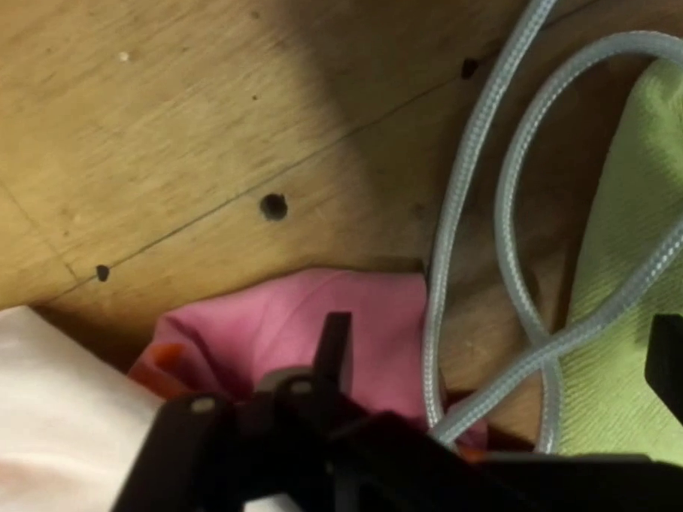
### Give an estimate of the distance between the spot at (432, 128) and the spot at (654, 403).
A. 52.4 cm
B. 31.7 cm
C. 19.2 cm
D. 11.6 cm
D

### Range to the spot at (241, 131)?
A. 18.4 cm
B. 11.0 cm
A

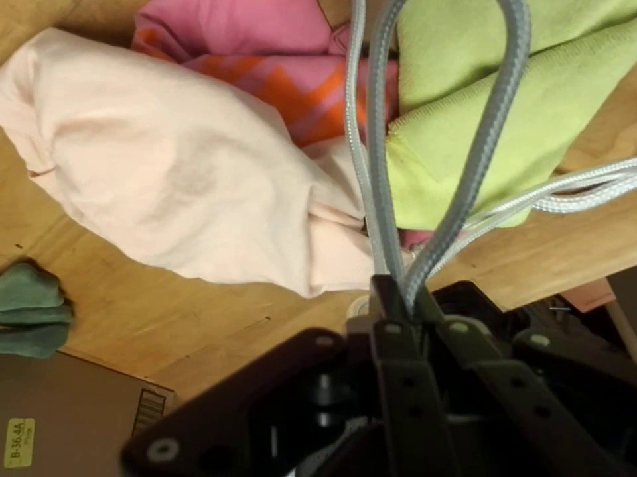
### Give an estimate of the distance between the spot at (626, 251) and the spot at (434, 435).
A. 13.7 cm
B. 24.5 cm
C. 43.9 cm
C

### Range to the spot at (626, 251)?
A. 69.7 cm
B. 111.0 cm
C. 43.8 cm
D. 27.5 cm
C

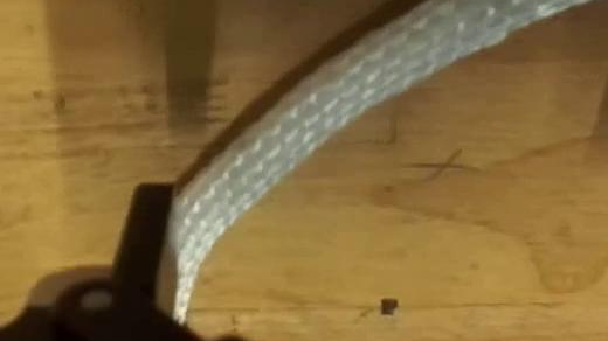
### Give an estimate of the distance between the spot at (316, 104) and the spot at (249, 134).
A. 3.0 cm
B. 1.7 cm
B

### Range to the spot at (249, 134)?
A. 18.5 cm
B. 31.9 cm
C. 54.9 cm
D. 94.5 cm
A

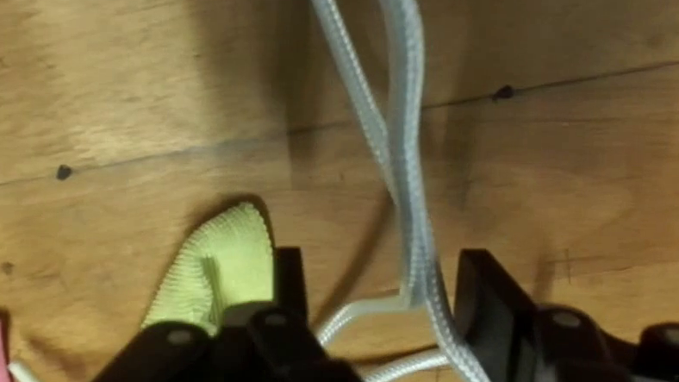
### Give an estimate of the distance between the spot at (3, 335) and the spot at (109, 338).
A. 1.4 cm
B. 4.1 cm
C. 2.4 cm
B

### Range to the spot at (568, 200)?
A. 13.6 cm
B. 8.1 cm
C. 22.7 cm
C

